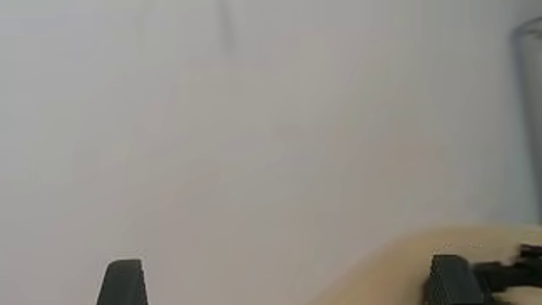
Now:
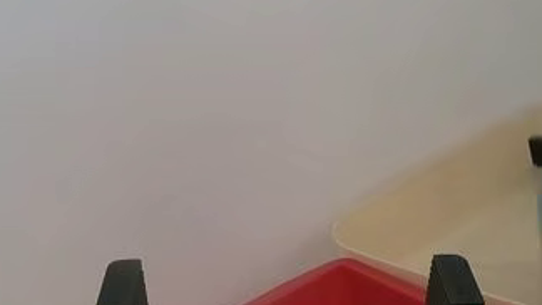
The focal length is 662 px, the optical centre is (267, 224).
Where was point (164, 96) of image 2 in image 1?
out of view
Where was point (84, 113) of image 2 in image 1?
out of view
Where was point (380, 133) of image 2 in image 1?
[234, 297]
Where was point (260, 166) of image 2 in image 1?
out of view
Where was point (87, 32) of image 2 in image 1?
out of view
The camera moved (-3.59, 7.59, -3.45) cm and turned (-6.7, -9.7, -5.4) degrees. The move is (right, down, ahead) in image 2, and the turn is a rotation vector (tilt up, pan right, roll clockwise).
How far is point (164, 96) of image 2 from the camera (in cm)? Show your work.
Same point in image 1: out of view, so can't triangulate
Depth by eye: about 46.0 cm
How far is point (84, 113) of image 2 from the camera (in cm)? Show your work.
Same point in image 1: out of view, so can't triangulate
Depth by eye: about 43.6 cm
